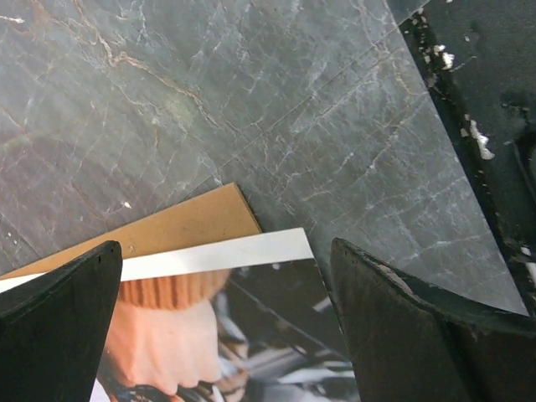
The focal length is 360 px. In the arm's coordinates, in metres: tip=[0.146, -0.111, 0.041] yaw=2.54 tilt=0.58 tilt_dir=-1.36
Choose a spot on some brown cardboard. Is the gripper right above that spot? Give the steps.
Brown cardboard: at (212, 218)
Going straight down, the gripper lands at: (255, 209)
Error right in the picture ≈ -0.023 m
Error up in the picture ≈ -0.009 m
Picture right, in the arm's axes = (cos(yaw), sin(yaw)) = (cos(2.54), sin(2.54)) = (-0.824, 0.566)
Picture up, in the arm's axes = (-sin(yaw), cos(yaw)) = (-0.566, -0.824)
Move = error right × picture right + error up × picture up = -0.023 × (-0.824, 0.566) + (-0.009) × (-0.566, -0.824) = (0.024, -0.006) m
Goal = tip + move = (0.146, -0.111) + (0.024, -0.006) = (0.170, -0.117) m
Distance to move = √(0.024² + (-0.006)²) = 0.025 m
Lined up (within 0.02 m)? 0.025 ≥ 0.02, so no
